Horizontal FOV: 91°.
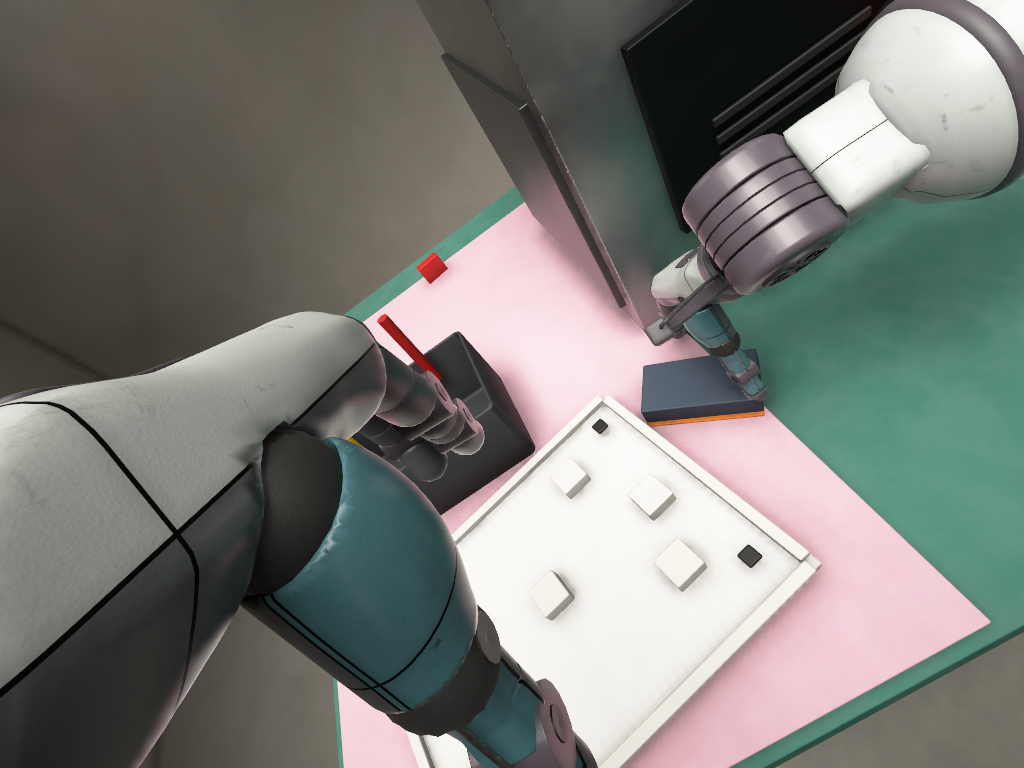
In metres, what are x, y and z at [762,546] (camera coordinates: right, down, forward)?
(0.235, 0.152, 0.476)

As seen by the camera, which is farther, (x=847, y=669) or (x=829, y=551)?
(x=829, y=551)

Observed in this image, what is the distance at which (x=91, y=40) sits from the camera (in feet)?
5.620

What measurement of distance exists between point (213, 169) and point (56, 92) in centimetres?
49.6

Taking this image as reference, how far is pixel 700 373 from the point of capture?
23.31 inches

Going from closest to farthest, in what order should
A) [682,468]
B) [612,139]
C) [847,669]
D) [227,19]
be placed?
[847,669] → [612,139] → [682,468] → [227,19]

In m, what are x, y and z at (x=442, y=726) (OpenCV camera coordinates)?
(-0.015, 0.075, 0.111)

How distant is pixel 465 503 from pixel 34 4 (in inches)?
87.11

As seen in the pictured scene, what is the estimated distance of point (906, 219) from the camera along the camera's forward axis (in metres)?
0.608

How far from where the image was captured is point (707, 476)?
1.732 ft

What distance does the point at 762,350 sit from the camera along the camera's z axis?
0.604 meters

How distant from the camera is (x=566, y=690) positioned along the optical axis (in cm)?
48.9

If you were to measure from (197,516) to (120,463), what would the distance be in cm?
1.2

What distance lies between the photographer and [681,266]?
489mm

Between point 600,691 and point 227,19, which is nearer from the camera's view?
point 600,691

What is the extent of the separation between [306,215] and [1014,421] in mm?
2422

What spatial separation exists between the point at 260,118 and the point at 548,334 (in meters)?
1.871

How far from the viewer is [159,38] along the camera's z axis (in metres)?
1.765

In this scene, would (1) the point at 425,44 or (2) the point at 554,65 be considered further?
(1) the point at 425,44

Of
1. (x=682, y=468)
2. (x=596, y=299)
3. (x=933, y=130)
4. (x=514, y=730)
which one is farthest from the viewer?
(x=596, y=299)

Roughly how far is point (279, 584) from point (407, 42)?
2.395 meters

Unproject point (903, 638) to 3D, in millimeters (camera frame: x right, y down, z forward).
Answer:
(308, 200, 400)

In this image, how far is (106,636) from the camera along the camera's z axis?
2.25 inches
